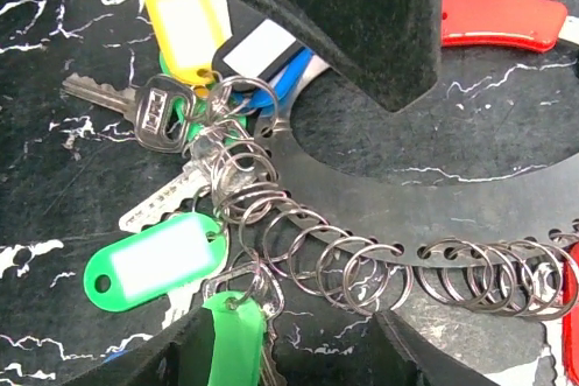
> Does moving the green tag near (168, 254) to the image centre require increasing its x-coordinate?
yes
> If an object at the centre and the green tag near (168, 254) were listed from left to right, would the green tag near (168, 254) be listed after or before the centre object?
before
